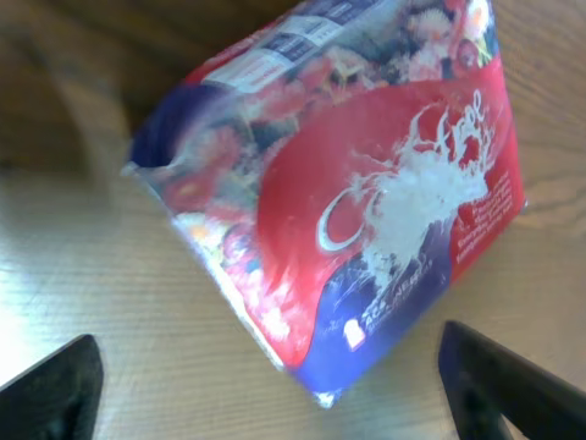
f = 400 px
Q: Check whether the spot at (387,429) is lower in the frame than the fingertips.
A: Yes.
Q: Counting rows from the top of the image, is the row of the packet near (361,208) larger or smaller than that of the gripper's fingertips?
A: Smaller.
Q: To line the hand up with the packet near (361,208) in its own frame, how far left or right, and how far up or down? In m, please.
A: 0.030 metres to the right; 0.025 metres up.
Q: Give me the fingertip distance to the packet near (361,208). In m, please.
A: About 0.053 metres.
